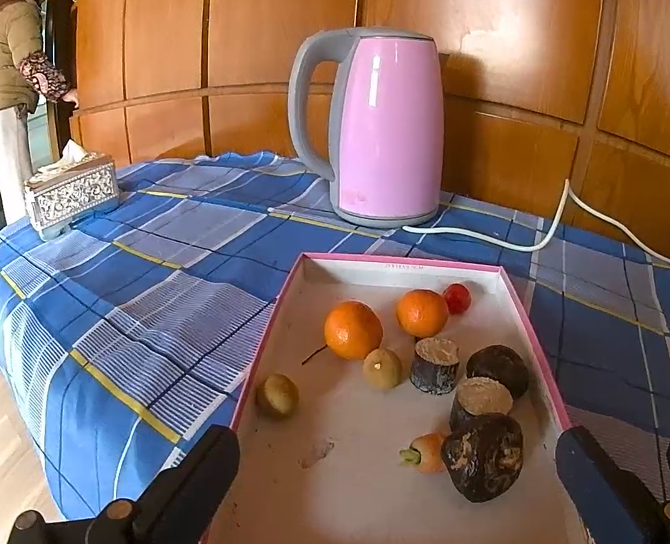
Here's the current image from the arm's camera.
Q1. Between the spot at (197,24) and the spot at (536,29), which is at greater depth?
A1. the spot at (197,24)

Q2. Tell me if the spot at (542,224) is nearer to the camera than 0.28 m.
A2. nope

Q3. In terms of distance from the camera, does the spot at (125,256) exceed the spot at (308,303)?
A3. yep

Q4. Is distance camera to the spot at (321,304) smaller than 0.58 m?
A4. yep

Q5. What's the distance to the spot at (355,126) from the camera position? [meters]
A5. 0.422 m

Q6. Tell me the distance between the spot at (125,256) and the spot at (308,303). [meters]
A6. 0.275 m

